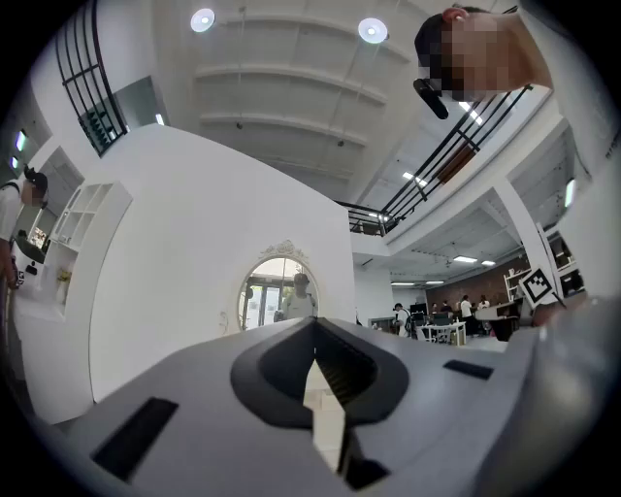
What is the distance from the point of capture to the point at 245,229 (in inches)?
35.41

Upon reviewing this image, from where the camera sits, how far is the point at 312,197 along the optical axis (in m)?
1.17

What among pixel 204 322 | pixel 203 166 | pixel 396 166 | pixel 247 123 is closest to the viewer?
pixel 204 322

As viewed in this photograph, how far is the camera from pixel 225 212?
916 mm

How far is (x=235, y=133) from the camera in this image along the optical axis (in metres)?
3.48

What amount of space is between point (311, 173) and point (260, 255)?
16.046ft

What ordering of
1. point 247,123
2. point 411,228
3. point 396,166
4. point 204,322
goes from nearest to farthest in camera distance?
point 204,322, point 411,228, point 247,123, point 396,166

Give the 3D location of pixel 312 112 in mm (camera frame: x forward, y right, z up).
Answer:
(3265, -4, 3849)

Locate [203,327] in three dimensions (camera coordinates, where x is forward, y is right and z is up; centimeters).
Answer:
(60.1, -57.0, -41.5)

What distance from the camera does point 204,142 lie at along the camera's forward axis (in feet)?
3.79

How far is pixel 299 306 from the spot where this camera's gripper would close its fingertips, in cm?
77.0

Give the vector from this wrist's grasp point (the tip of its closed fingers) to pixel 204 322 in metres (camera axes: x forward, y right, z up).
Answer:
(0.502, -0.575, -0.337)

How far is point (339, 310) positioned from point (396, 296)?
5571 mm

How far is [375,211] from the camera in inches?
141.18

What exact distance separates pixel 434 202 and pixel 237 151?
2.82m

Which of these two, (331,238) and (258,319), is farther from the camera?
(331,238)

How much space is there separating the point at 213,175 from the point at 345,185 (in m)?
5.25

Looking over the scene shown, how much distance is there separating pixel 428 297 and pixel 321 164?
6841mm

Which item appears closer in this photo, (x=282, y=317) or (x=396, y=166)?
(x=282, y=317)

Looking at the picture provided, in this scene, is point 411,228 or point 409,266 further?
point 409,266

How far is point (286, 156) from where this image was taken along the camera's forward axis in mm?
4358

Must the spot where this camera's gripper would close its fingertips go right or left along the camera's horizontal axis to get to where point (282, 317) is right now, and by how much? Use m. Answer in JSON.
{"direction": "left", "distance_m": 0.179}

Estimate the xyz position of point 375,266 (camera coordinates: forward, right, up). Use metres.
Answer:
(3.985, 1.770, -0.531)

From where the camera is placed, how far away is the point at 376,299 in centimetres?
386.9

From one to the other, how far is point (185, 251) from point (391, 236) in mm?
3355

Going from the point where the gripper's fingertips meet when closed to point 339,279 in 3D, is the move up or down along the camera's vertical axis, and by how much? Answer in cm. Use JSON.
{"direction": "down", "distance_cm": 15.1}

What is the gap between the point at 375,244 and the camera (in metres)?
3.00
